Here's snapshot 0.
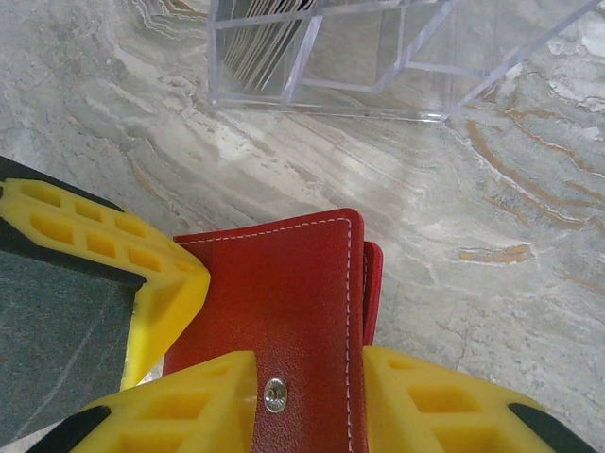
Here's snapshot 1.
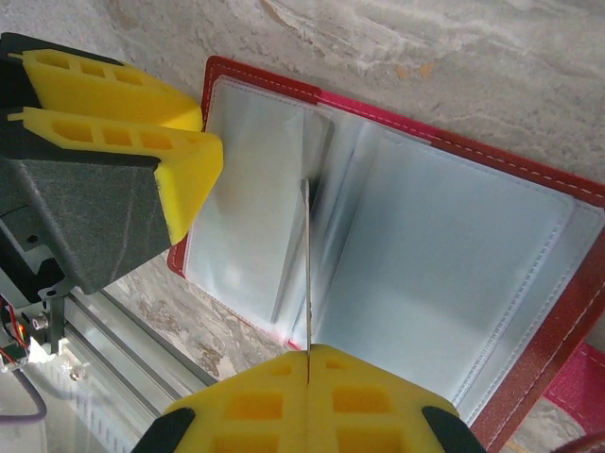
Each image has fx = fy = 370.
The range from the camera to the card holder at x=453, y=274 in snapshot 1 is one hundred fourteen millimetres.
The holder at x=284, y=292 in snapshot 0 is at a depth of one hundred fifteen millimetres.
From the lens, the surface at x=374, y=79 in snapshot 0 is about one hundred forty-four millimetres away.
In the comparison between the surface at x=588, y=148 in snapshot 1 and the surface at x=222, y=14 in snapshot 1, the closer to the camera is the surface at x=588, y=148 in snapshot 1.
